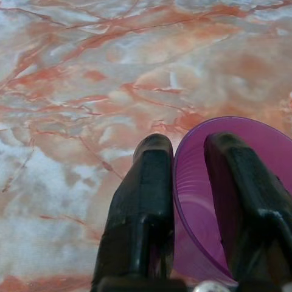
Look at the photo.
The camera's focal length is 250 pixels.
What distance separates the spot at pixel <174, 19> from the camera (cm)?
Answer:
Roughly 37.0 cm.
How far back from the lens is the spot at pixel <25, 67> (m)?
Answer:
Roughly 0.297 m.
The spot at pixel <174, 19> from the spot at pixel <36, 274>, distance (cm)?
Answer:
Roughly 36.5 cm.
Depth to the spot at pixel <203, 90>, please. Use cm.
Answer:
Roughly 26.6 cm.
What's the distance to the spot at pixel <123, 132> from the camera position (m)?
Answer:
Roughly 0.229 m.
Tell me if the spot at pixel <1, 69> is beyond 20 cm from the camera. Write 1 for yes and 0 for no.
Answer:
1
